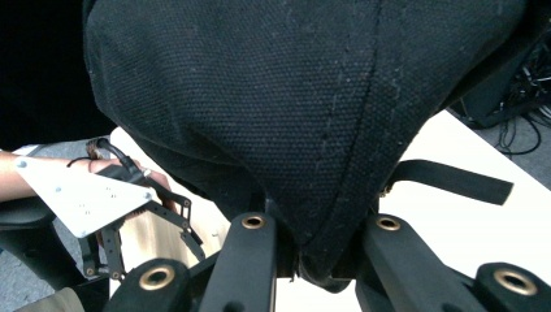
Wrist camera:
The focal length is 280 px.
How far off is the spot at pixel x=14, y=209 from the spot at pixel x=507, y=125?
A) 17.9 meters
B) 8.4 meters
C) 3.9 meters
D) 1.8 meters
D
If you measured from the camera, how much farther would the spot at pixel x=27, y=298 be than the spot at pixel x=473, y=239?
A) 1.6 meters
B) 0.9 meters
B
The spot at pixel x=14, y=209 — depth?
A) 0.2 meters
B) 0.1 meters
C) 0.4 meters
C
Give me the range from the camera to the spot at pixel x=507, y=125.
A) 5.7 meters
B) 2.8 meters
C) 1.4 meters
C
How much farther into the scene does the spot at pixel x=547, y=100 lie than the spot at pixel x=56, y=137?
A) 0.1 meters
B) 0.4 meters
C) 0.2 meters
C
how far away is the spot at pixel x=516, y=147 from the camera in this shot
A) 1.3 meters
B) 2.6 meters
C) 5.1 meters
D) 0.7 meters
A
